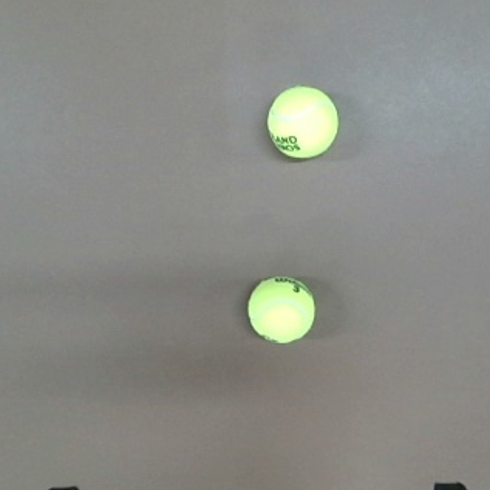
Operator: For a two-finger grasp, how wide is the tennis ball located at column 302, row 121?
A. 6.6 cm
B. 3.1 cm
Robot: A
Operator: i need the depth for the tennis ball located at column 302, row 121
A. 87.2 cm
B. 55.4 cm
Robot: B
